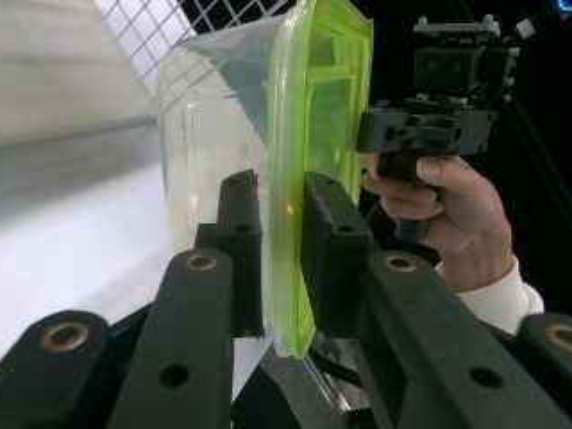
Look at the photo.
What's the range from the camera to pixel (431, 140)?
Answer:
~260 millimeters
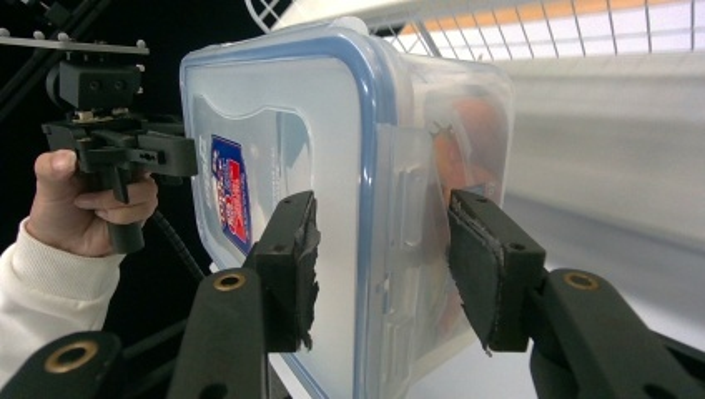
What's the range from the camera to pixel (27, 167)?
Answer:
~909 millimeters
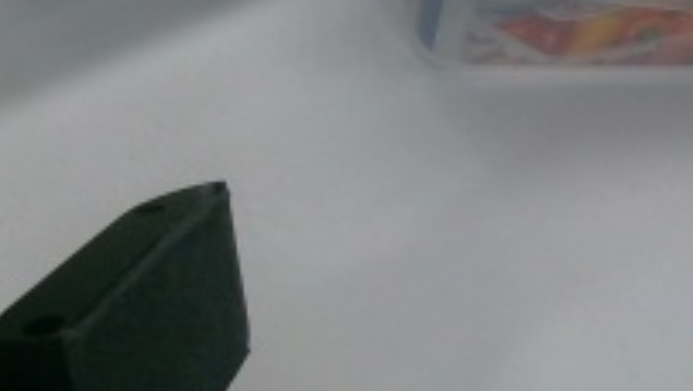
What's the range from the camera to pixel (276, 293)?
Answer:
~191 millimeters
